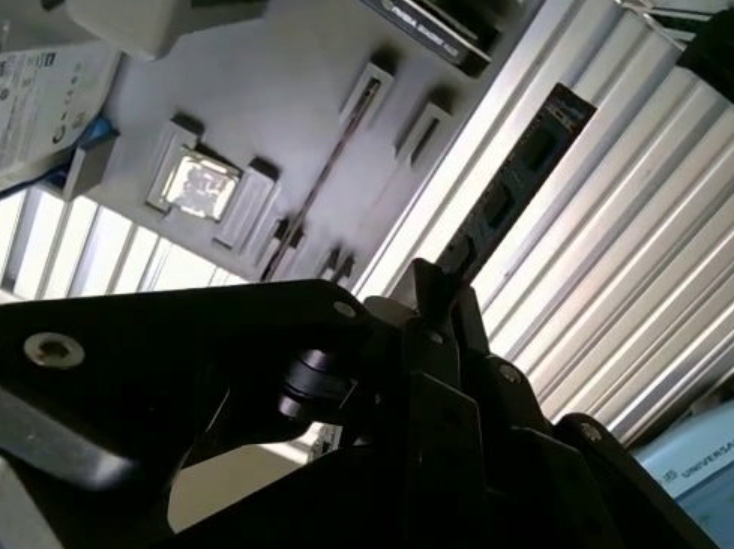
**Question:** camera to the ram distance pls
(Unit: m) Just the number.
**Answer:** 0.139

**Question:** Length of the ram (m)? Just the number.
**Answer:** 0.050

